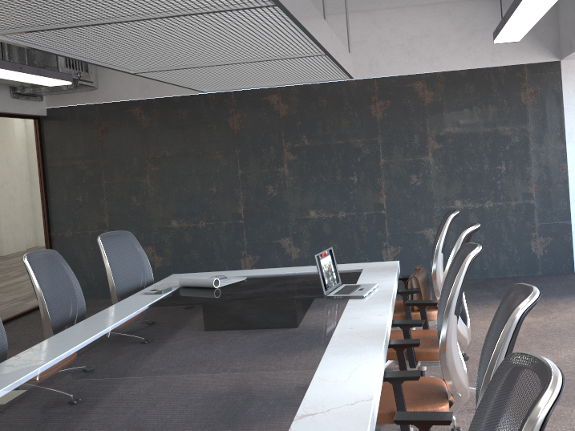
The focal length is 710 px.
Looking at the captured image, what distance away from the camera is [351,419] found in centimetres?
243

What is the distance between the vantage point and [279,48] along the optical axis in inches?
169

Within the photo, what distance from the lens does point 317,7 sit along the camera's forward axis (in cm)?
812

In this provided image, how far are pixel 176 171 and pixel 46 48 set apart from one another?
17.9 feet

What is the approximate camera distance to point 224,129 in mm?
9002

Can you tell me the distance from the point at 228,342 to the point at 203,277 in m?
2.16

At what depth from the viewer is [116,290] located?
560 cm

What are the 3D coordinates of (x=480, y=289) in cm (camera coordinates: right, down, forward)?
(218, 83, 795)

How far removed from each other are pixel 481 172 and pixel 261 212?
2.77 meters

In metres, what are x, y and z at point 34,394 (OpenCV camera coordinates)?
(-1.05, 0.74, 3.09)

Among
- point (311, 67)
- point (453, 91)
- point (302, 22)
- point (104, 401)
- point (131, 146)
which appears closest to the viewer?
point (104, 401)

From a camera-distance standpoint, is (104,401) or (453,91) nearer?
(104,401)

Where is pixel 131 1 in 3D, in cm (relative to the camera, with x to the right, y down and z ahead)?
(-61, -85, 282)

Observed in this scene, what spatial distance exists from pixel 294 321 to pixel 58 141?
21.1 feet

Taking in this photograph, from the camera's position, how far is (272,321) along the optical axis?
4011mm

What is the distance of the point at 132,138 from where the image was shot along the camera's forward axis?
9.23m

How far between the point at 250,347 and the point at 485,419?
6.53 ft

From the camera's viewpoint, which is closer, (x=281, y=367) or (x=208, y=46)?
(x=281, y=367)

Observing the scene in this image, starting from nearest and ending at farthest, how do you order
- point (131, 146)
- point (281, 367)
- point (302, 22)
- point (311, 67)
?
point (281, 367)
point (302, 22)
point (311, 67)
point (131, 146)

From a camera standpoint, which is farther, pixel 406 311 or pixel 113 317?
pixel 406 311

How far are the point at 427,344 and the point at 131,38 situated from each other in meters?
2.44

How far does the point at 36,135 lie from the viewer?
938 cm

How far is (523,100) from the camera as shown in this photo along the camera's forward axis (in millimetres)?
8295
